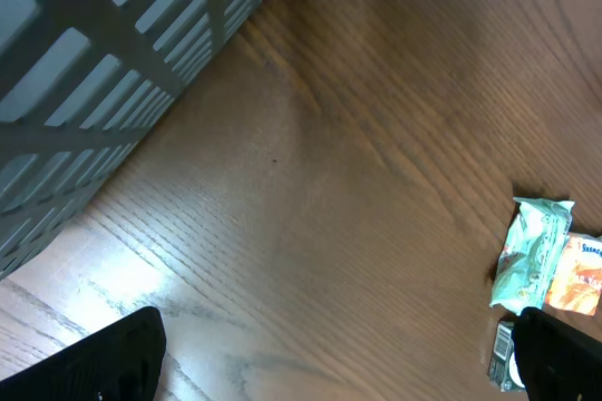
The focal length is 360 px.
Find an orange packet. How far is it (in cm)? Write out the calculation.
Pixel: (582, 269)
Edges: (568, 309), (592, 237)
Size in pixels = √((592 − 568)² + (309 − 237)²) = 76 px
Real size ≈ 7.4 cm
Depth = focal length × real size ÷ size in pixels = 360 × 7.4 ÷ 76 = 35.1 cm
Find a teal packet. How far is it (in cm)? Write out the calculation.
Pixel: (537, 233)
Edges: (516, 313), (545, 199)
Size in pixels = √((545 − 516)² + (313 − 199)²) = 118 px
Real size ≈ 10.9 cm
Depth = focal length × real size ÷ size in pixels = 360 × 10.9 ÷ 118 = 33.3 cm
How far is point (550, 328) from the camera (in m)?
0.079
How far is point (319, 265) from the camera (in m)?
0.317
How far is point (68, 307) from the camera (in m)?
0.274
